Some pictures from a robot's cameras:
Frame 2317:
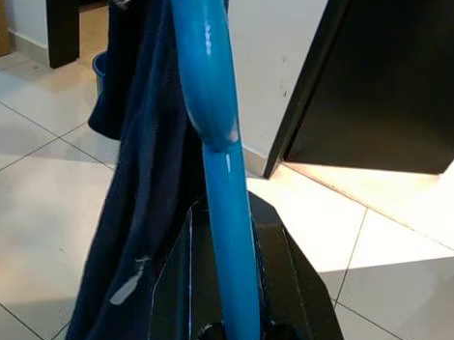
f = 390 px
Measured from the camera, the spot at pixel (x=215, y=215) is 2.6 inches away.
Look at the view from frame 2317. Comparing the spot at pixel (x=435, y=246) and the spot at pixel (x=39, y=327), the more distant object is the spot at pixel (x=435, y=246).
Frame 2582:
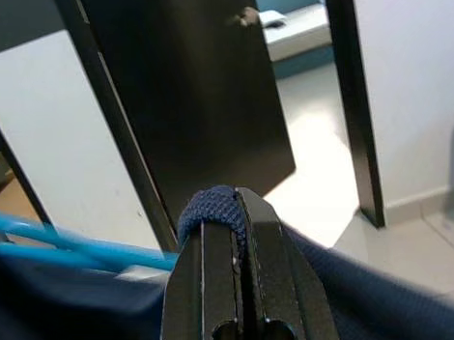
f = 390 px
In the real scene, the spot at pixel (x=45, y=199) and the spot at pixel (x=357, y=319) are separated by 49.8 inches, point to point.
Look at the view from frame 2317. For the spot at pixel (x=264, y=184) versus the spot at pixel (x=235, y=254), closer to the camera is the spot at pixel (x=235, y=254).
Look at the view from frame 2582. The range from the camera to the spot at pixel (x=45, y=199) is 47.5 inches.
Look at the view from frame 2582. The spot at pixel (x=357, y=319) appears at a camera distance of 4.0 inches.
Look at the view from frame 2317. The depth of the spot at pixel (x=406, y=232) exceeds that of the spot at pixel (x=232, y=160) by 50.8 inches.
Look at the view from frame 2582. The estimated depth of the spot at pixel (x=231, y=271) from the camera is 3.0 inches.
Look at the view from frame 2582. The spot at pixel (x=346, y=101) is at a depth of 49.7 inches.
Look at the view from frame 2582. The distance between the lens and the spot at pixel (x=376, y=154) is 49.5 inches.
